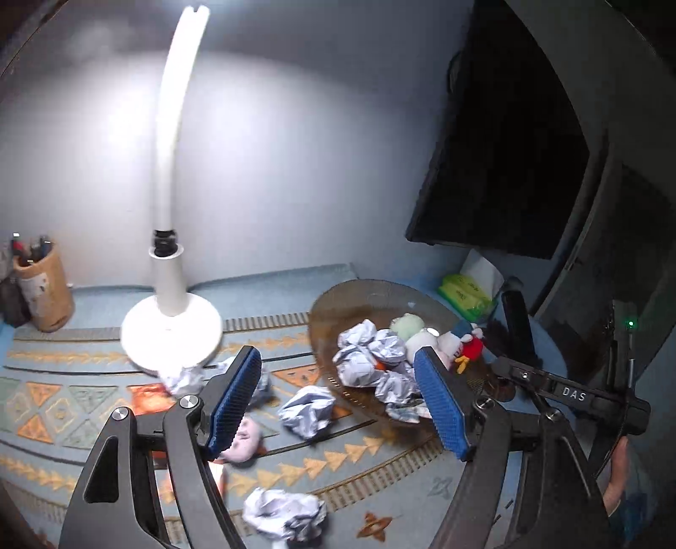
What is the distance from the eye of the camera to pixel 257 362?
11.1 cm

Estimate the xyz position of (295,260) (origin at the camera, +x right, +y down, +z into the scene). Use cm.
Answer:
(-7.4, -4.0, 47.9)

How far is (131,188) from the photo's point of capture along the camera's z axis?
0.894 feet

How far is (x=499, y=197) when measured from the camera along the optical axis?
440 mm

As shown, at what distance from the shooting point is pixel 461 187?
38.7 cm

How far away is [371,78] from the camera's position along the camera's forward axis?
323mm

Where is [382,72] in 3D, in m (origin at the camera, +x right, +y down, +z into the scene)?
(0.079, -0.347, 0.321)

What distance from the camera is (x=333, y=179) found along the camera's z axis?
414 mm

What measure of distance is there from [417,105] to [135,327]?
59.3 centimetres

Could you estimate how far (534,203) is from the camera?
0.515m

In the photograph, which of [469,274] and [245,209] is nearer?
[245,209]

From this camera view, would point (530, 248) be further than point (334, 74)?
Yes

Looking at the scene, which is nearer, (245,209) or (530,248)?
(245,209)

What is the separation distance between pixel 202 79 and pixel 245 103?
76 mm

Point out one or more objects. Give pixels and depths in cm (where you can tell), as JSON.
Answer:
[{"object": "white-and-blue bird plush", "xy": [462, 340], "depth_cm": 35.9}, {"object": "pink plush", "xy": [240, 439]}, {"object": "green tissue pack", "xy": [464, 295], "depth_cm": 57.0}, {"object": "brown ribbed plate", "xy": [338, 304], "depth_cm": 41.0}, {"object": "white desk lamp", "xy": [168, 320], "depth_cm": 32.3}, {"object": "pen cup", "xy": [40, 291]}]

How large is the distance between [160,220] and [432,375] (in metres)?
0.324

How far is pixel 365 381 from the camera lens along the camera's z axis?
317 mm

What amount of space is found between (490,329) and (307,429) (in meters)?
0.491
